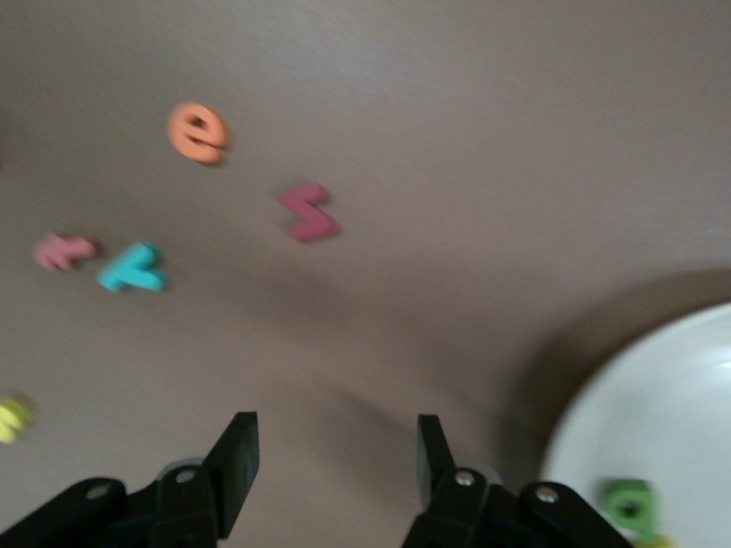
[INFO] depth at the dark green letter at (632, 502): 0.23 meters.
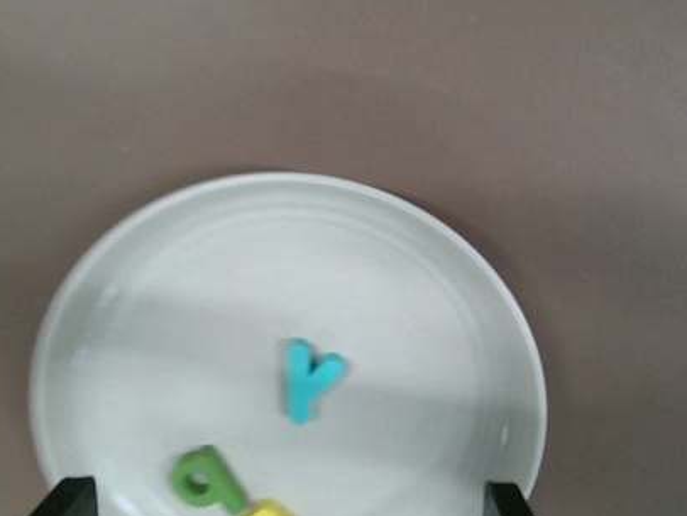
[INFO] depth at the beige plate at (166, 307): 0.26 meters.
